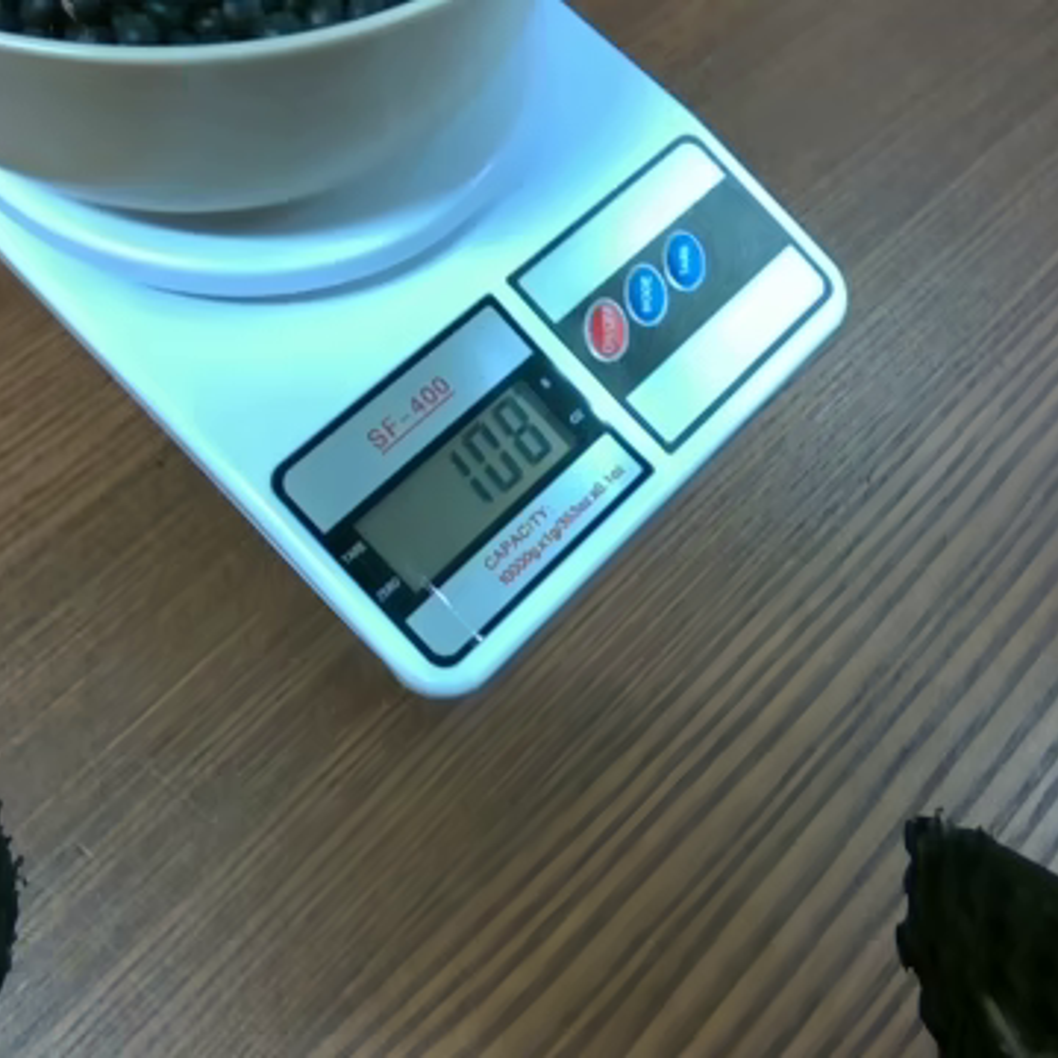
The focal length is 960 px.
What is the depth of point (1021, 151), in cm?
28.5
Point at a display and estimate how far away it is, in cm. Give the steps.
Location: (498, 456)
Opposite edges: (386, 556), (548, 412)
Size in pixels = sqrt((548 - 386)^2 + (556 - 412)^2) = 217 px
Physical size: about 5.0 cm
Depth = focal length * physical size / size in pixels = 960 * 5.0 / 217 = 22.1 cm
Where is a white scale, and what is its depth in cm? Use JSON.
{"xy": [454, 354], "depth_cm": 21.4}
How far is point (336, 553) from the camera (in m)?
0.199
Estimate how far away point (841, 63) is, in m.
0.286
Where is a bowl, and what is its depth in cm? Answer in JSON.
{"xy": [192, 127], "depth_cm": 14.7}
